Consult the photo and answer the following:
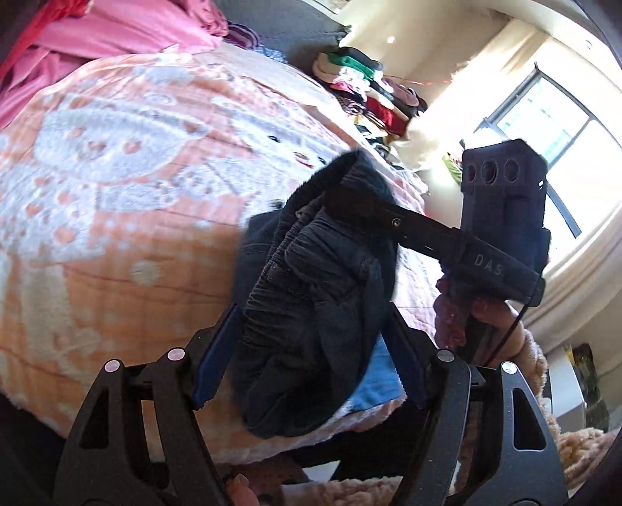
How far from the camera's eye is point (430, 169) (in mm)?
1839

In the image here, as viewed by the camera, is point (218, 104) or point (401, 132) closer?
point (218, 104)

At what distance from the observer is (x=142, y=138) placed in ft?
0.74

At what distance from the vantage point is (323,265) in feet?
0.36

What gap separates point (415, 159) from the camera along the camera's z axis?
5.717 ft

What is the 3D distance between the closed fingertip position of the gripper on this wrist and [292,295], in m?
0.02

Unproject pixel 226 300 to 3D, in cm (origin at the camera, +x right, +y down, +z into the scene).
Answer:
(-7.0, 4.4, 19.0)

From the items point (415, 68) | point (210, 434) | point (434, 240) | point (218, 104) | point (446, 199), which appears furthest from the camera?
point (415, 68)

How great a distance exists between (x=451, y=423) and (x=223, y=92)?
0.60m

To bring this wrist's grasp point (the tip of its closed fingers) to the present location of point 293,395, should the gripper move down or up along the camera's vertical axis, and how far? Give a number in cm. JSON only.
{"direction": "down", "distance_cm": 4.4}

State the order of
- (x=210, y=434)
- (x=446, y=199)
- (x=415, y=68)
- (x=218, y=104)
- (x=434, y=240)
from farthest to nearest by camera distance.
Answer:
1. (x=415, y=68)
2. (x=446, y=199)
3. (x=218, y=104)
4. (x=210, y=434)
5. (x=434, y=240)

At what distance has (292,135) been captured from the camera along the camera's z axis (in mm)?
457

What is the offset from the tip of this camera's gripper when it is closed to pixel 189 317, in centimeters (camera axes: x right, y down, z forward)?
(-9.2, 1.8, 3.2)

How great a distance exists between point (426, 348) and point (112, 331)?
0.19m

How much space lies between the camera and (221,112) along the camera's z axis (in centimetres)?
37.1

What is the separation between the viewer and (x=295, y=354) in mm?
110

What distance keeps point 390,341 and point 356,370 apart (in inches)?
0.89

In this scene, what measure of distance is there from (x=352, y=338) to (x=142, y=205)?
214mm

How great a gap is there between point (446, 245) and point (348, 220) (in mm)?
48

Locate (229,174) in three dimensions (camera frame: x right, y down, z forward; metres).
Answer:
(-0.102, -0.093, 0.283)

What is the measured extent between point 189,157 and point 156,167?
0.05 m

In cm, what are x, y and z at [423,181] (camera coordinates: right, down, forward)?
(99.6, -58.4, 186.7)

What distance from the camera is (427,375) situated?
0.06 m

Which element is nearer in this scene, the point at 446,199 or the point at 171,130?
the point at 171,130

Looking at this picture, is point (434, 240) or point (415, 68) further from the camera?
point (415, 68)

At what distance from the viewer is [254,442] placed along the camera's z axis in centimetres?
13.7

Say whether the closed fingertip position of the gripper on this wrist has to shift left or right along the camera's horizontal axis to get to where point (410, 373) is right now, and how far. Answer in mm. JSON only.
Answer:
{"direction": "right", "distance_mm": 36}
